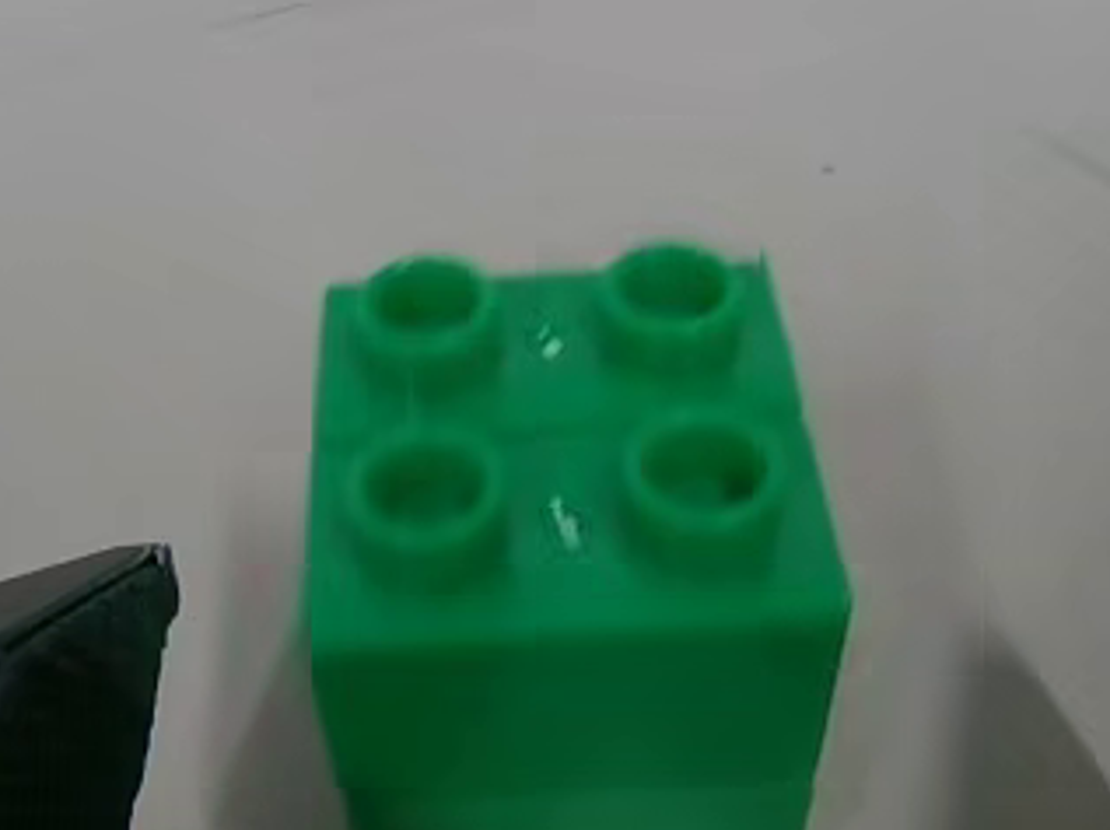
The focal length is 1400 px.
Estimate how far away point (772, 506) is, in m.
0.089
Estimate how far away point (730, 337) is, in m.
0.102
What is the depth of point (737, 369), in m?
0.102
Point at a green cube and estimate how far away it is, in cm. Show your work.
Position in the image: (579, 593)
Opposite edges: (305, 598), (840, 569)
Apparent size = √((840 - 305)² + (598 - 569)²) = 536 px
True size ≈ 3.4 cm
Distance from the camera = focal length × true size / apparent size = 1400 × 3.4 / 536 = 8.9 cm
